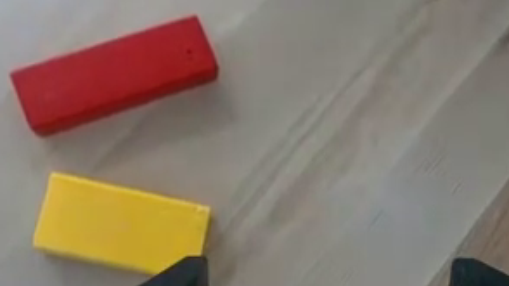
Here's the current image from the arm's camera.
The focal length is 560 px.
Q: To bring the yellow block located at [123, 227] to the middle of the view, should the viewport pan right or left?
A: left
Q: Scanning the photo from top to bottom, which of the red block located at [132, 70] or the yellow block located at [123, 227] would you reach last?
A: the yellow block
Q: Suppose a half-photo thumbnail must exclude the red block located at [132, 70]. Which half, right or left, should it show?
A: right
